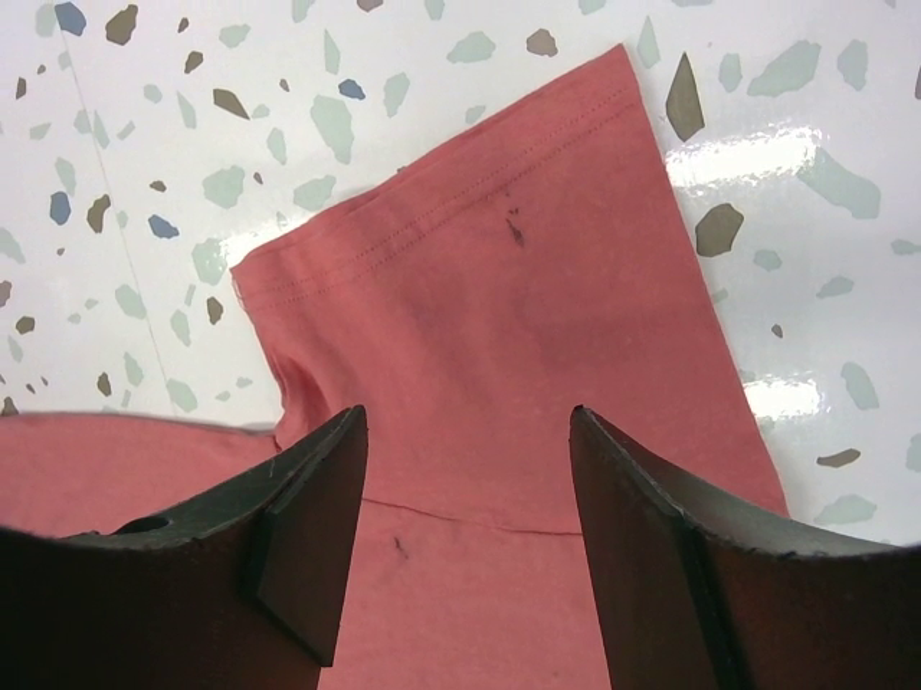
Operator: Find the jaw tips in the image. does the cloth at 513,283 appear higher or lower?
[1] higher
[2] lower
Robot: [1] higher
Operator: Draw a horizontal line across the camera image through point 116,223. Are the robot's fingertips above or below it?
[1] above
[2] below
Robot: [2] below
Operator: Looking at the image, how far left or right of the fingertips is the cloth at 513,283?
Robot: right: 1.7 centimetres
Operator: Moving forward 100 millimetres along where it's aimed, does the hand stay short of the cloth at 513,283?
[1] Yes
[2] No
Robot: [2] No
